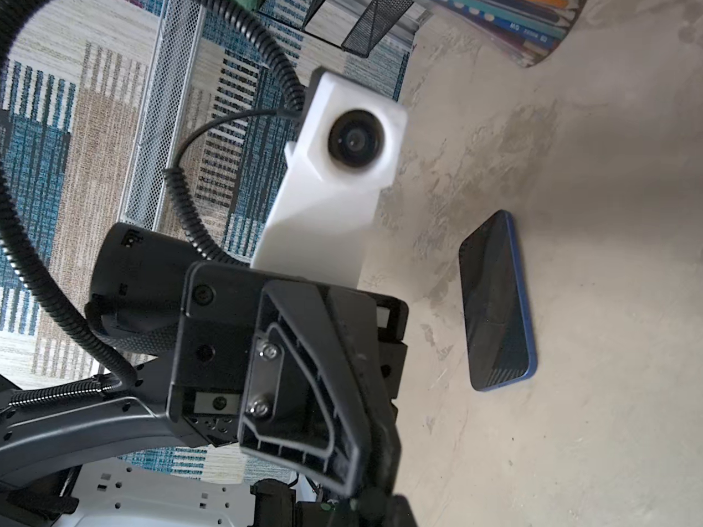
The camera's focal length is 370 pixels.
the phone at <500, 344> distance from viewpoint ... 32.2 cm
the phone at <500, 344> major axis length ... 15.0 cm
